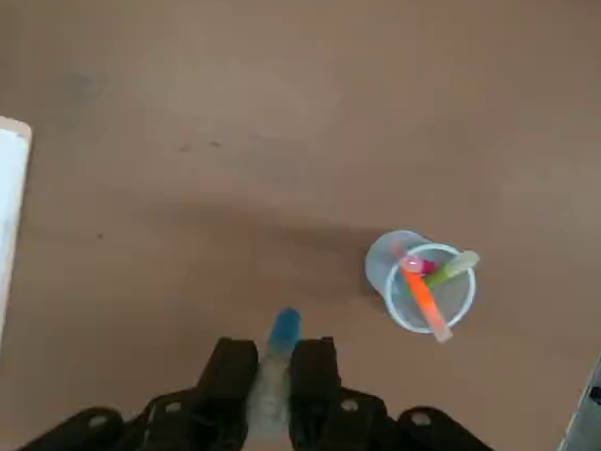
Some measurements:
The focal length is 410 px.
Tell me how far into the scene point (x=537, y=414) sits, measured from the camera. Answer in centimeters. Just the number.
Answer:
53.2
What's the straight distance from point (x=14, y=173) over to point (x=107, y=125), in centimeters? Just the number.
Answer:
10.8
I need to know: is point (x=274, y=311) over 30cm from the camera? Yes or no?
Answer:
Yes
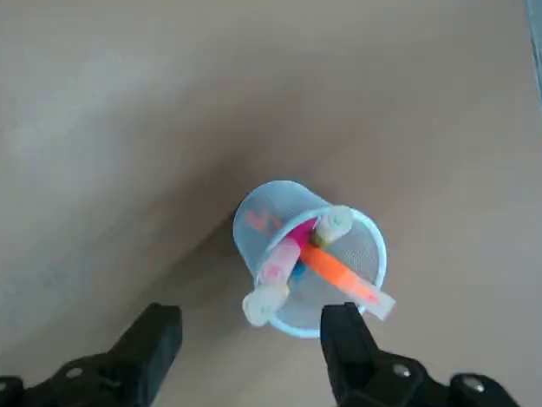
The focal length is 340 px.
Tell me how far into the scene point (x=37, y=225) sits, measured from the camera. Answer in centimeters. Just the number.
Answer:
24.3
What's the straight distance from point (x=452, y=350) over to point (x=246, y=23), in centimeters? Just the number.
Answer:
43.3
I need to know: is point (x=322, y=141) over 38cm from the camera? Yes or no?
Answer:
No
